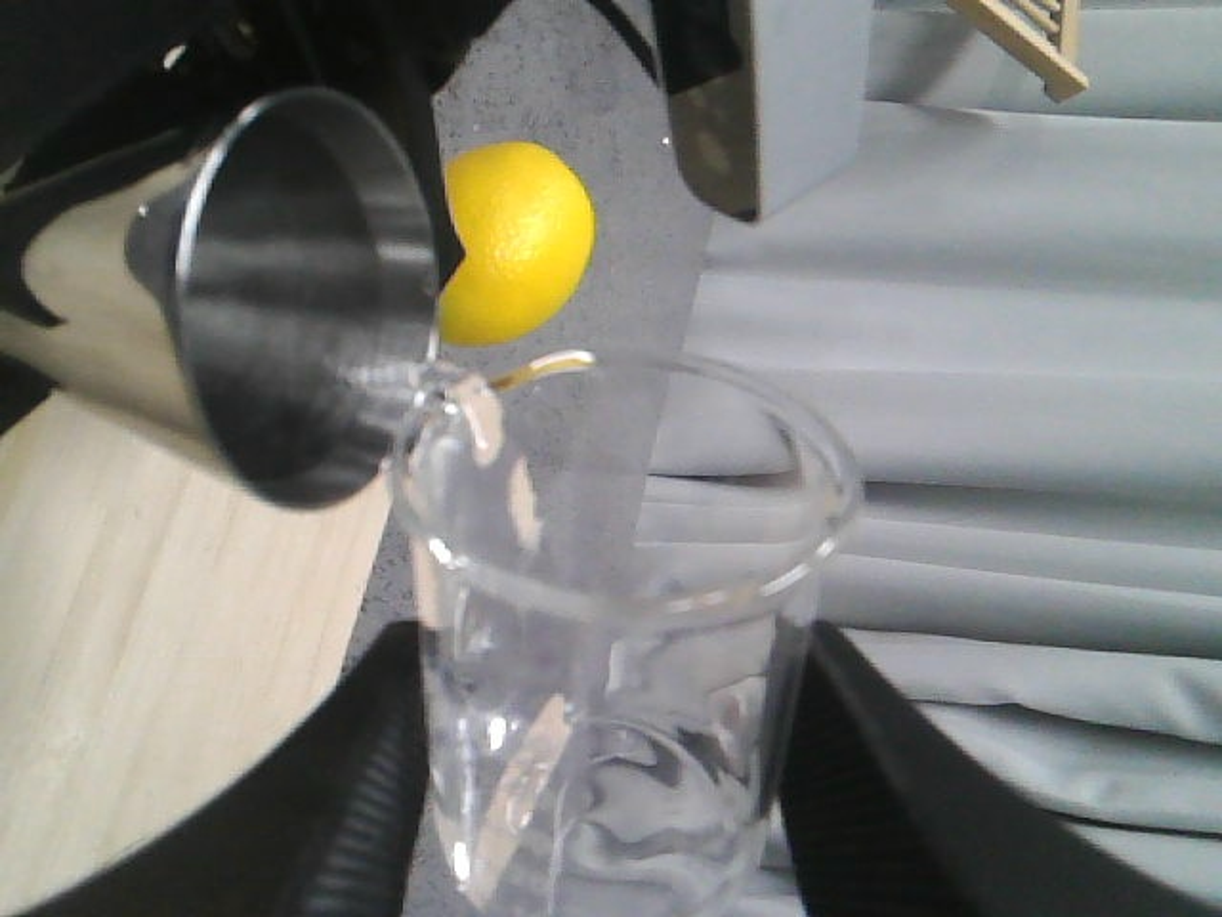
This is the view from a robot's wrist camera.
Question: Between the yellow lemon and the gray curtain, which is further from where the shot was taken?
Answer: gray curtain

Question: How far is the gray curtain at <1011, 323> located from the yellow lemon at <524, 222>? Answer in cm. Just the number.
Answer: 52.1

